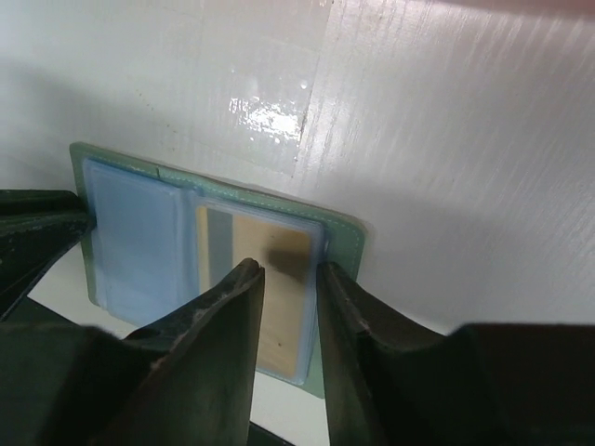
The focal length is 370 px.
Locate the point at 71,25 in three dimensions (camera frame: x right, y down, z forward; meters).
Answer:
(-0.099, -0.086, 0.160)

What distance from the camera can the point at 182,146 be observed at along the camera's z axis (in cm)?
16.5

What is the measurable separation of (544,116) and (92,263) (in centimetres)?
23.5

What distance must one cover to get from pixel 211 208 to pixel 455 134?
0.349ft

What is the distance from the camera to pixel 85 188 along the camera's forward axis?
196 mm

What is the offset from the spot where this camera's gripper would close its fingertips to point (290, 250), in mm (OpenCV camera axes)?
(0, -5, 13)

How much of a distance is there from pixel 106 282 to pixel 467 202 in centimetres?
20.6

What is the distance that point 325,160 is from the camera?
14.3cm

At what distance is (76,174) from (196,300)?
144 millimetres

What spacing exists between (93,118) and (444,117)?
16.0cm

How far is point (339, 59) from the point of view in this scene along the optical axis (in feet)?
0.41

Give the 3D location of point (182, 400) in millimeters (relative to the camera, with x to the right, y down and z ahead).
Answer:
(-17, 27, 54)

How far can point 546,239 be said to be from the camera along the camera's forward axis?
0.410 ft

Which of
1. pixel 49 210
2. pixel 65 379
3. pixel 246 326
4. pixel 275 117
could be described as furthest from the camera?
pixel 49 210

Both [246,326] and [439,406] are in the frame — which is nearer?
[439,406]

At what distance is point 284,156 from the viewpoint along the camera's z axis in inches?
5.86

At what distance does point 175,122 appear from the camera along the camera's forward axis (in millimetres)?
161

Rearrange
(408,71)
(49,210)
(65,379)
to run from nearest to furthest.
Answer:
1. (65,379)
2. (408,71)
3. (49,210)

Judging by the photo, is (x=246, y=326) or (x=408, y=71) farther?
(x=408, y=71)

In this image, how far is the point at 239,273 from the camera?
0.384 feet

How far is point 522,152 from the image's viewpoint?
0.385 ft

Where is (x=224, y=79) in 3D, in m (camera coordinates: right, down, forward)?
(-0.028, -0.056, 0.145)

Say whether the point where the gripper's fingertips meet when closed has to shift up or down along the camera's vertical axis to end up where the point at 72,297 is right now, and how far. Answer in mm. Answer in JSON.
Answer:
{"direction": "down", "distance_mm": 35}

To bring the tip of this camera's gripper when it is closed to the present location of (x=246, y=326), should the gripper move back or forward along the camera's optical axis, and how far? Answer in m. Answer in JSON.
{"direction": "back", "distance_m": 0.050}

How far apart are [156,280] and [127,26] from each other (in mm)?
126

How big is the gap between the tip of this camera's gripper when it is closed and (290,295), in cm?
2.9

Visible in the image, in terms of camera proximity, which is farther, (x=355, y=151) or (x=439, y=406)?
(x=355, y=151)
